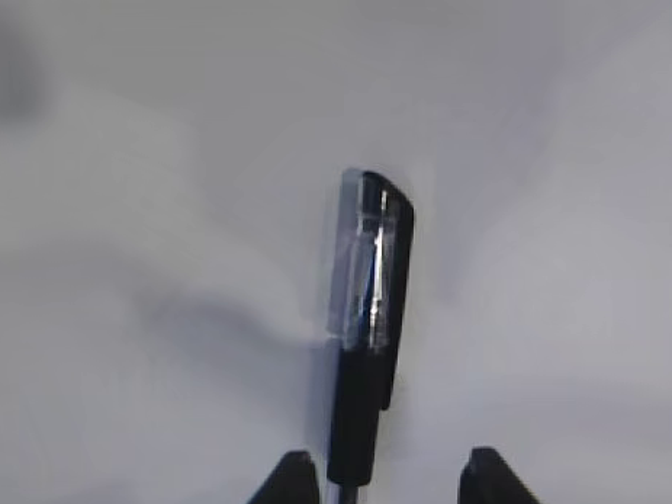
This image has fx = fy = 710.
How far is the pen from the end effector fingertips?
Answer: My estimate: 53 millimeters.
